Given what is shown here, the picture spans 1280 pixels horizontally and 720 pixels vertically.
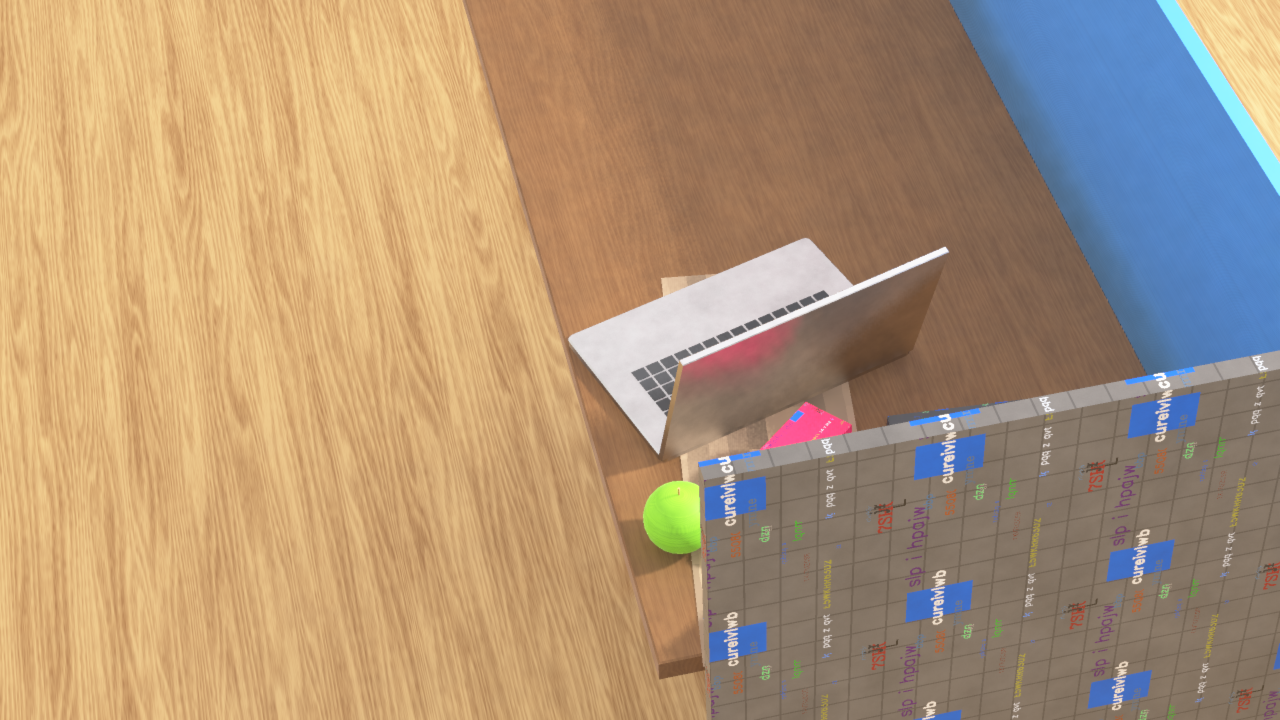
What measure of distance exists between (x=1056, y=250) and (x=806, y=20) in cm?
55.0

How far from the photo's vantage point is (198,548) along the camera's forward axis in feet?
12.379

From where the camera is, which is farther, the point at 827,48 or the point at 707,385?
the point at 827,48

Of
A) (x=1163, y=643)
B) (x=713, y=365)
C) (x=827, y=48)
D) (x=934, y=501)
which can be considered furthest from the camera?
(x=827, y=48)

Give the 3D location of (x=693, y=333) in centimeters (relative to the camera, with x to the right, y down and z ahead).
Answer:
(6.3, -3.1, 287.5)

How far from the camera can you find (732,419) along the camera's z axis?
2744mm

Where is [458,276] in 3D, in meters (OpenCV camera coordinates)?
(-0.310, -0.143, 4.187)

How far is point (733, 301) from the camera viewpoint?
2.910 m

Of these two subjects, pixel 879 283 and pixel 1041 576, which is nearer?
pixel 1041 576

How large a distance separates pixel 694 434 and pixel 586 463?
1155 millimetres

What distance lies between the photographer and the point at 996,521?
2.035m

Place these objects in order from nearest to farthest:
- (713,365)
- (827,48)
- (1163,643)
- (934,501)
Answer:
(934,501)
(1163,643)
(713,365)
(827,48)

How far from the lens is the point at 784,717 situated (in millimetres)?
2159

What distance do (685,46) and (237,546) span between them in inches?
43.19

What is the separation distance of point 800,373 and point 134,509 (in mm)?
1483

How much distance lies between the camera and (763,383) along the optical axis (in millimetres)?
2706

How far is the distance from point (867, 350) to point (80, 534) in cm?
154.7

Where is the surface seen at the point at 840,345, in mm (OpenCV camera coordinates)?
(223, -16, 2729)

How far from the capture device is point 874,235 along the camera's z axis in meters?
3.001

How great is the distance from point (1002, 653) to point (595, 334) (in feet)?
2.809

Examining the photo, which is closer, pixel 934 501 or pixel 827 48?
pixel 934 501

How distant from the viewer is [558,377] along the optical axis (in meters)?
4.006

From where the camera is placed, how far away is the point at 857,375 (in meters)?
2.825
